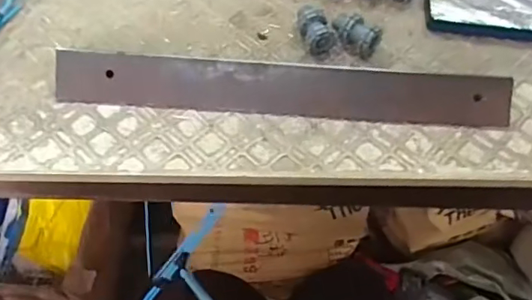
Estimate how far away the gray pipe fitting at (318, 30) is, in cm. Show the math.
Opposite edges: (302, 6), (326, 52)
True size ≈ 4.0 cm
Size in the image = √((326 - 302)² + (52 - 6)²) = 52 px
Focal length ≈ 530 px
Depth = focal length · true size / size in the image = 530 · 4.0 / 52 = 40.8 cm
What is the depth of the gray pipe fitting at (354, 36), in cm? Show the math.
Opposite edges: (334, 20), (376, 46)
True size ≈ 3.9 cm
Size in the image = √((376 - 334)² + (46 - 20)²) = 49 px
Depth = focal length · true size / size in the image = 530 · 3.9 / 49 = 42.2 cm
